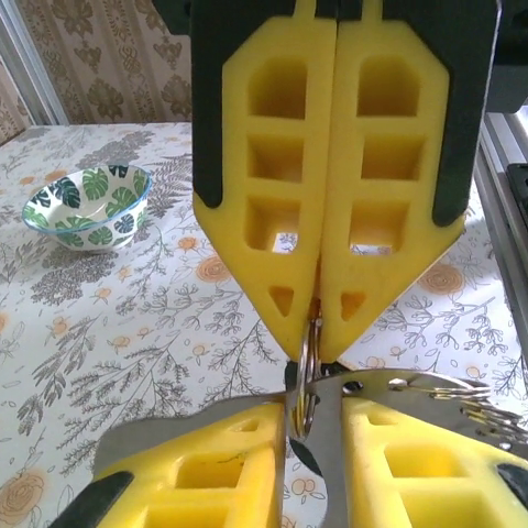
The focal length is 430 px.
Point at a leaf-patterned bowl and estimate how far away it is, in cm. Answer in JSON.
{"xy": [92, 209], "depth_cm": 46.9}
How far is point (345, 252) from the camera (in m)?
0.082
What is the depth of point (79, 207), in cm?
46.3
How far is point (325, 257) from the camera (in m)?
0.082
